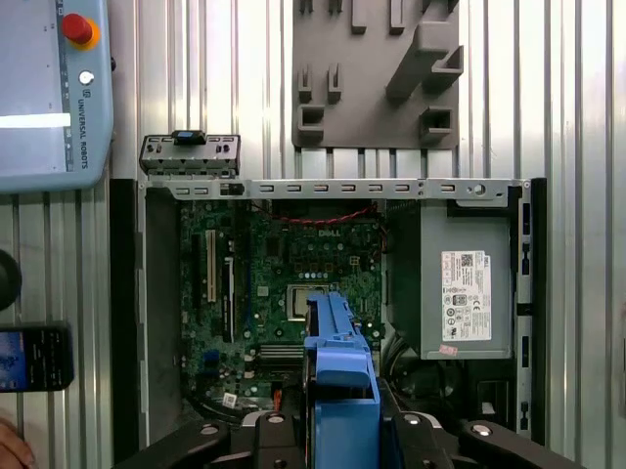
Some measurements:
What's the camera's distance to the point at 454,255? Measure in centimetres. approximately 33.0 cm
What's the as-the-crow-flies distance from the point at 592,279 to the point at 414,107? Measure in centimetres. approximately 32.0 cm
quick q: the point at 472,282 under 61 cm from the cam? yes
Give an estimate of the distance between the point at 454,255 and the point at 223,364. Measure in centimetres. approximately 30.1 cm
Need depth of the point at 592,279 from the camera. Measure in centimetres. approximately 49.5 cm
Quick check: how far is the point at 543,40 from the point at 105,157? Measure in centimetres. approximately 56.0 cm
